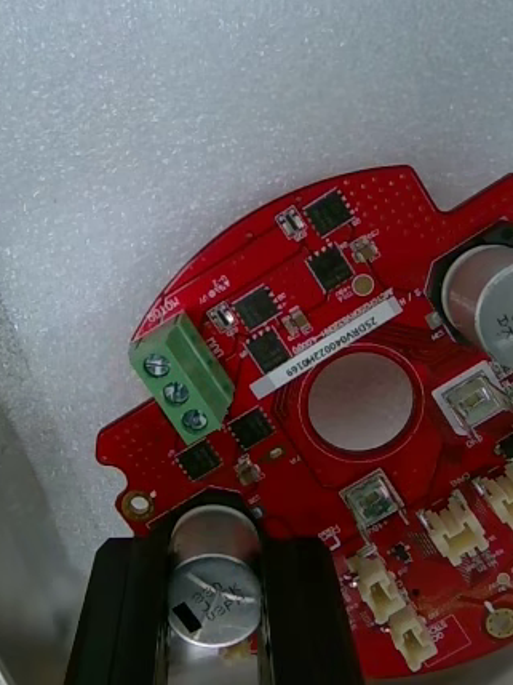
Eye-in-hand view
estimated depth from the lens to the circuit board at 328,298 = 11 centimetres
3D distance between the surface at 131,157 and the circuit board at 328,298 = 4 centimetres
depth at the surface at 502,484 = 12 centimetres
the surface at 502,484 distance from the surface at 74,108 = 10 centimetres
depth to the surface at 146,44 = 9 centimetres
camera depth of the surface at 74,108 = 10 centimetres
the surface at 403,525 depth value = 13 centimetres
